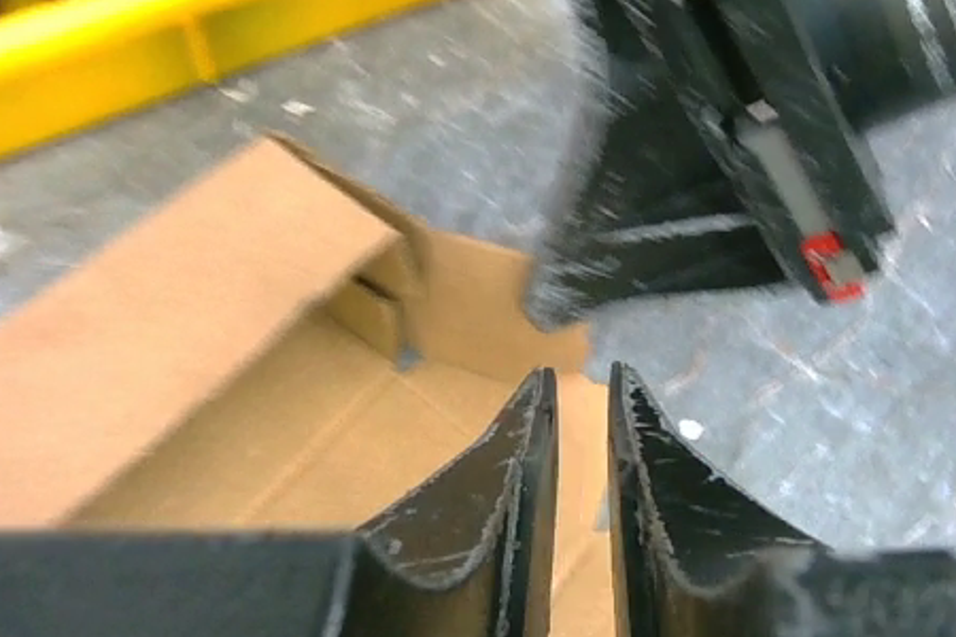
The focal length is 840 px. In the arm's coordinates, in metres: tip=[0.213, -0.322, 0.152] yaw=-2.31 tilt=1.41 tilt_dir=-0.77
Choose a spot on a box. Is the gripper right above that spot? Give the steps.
Box: pixel (304, 345)
Spot straight below the gripper: (506, 568)
Error right in the picture ≈ -0.074 m
Error up in the picture ≈ 0.073 m
Picture right, in the arm's axes = (cos(yaw), sin(yaw)) = (cos(-2.31), sin(-2.31)) = (-0.674, -0.739)
Picture up, in the arm's axes = (-sin(yaw), cos(yaw)) = (0.739, -0.674)
Move = error right × picture right + error up × picture up = -0.074 × (-0.674, -0.739) + 0.073 × (0.739, -0.674) = (0.104, 0.005) m
Target = tip + move = (0.213, -0.322) + (0.104, 0.005) = (0.317, -0.317) m
Length of the move = √(0.104² + 0.005²) = 0.104 m
Lined up (within 0.02 m)? 0.104 ≥ 0.02, so no
